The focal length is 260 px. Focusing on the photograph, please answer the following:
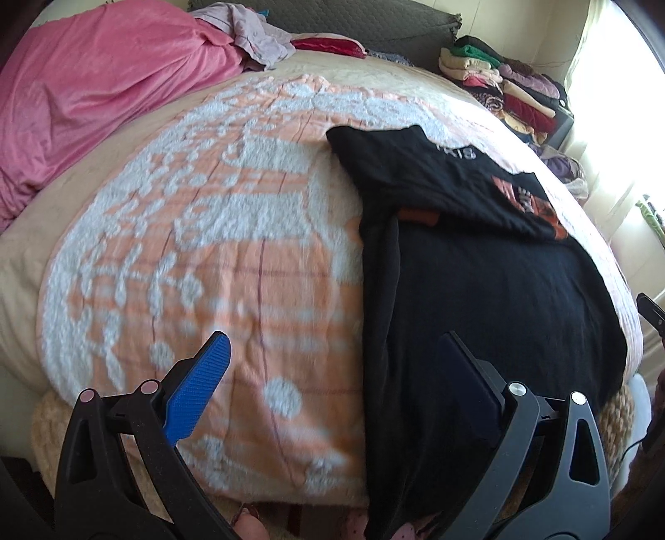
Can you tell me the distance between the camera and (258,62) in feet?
1.851

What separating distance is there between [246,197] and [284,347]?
0.139 meters

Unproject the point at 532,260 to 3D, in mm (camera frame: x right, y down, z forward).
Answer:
(225, -5, 222)

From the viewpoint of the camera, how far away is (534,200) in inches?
11.58

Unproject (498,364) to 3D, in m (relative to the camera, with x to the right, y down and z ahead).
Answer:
(0.125, 0.075, 0.153)

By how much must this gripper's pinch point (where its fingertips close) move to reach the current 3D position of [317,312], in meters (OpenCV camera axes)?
(-0.009, -0.005, 0.028)

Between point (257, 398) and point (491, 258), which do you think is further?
point (491, 258)

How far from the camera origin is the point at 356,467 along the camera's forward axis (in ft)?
0.391

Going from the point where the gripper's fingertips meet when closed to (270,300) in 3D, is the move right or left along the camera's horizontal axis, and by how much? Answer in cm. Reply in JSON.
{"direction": "left", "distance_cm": 3.8}

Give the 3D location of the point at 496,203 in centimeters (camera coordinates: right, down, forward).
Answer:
(19.8, -7.4, 25.7)

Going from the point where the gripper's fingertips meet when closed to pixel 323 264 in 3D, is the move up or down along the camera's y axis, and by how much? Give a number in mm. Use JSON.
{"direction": "up", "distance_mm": 35}

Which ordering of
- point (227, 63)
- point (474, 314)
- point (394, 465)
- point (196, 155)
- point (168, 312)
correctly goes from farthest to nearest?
point (227, 63) → point (196, 155) → point (474, 314) → point (168, 312) → point (394, 465)

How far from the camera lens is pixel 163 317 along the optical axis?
138mm

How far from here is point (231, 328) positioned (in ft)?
0.469

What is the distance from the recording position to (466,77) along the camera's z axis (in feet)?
3.843

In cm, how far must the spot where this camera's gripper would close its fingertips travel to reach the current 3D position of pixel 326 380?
3.5

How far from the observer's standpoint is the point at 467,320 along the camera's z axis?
168 mm

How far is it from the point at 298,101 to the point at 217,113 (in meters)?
0.154

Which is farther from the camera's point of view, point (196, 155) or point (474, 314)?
point (196, 155)

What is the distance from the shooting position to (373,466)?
4.50 inches

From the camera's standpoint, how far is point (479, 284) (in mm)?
186

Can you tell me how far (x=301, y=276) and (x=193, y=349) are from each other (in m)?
0.085

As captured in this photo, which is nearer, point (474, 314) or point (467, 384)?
point (467, 384)

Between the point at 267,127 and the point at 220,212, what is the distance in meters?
0.179

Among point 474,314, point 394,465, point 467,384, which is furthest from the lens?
point 474,314

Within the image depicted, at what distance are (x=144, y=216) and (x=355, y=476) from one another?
26.2cm

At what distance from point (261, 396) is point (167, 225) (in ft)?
0.504
